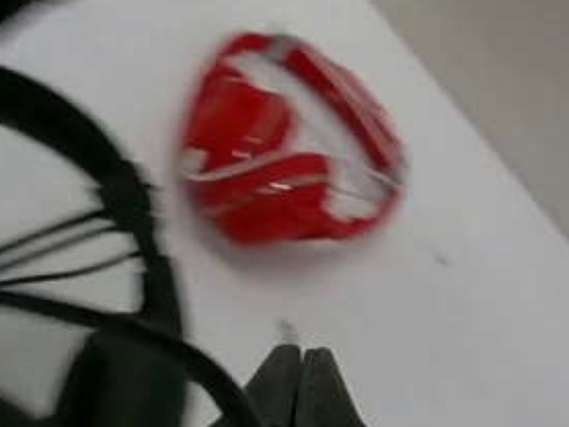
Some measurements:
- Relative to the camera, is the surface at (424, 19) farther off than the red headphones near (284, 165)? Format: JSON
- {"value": true}
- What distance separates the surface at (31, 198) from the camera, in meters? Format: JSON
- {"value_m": 0.515}
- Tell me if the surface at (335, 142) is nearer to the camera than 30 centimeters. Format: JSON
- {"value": false}
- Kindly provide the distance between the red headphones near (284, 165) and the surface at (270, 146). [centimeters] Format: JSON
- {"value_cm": 1.5}
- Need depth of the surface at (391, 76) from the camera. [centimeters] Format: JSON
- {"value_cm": 72.8}
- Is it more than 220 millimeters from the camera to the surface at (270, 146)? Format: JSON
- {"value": true}
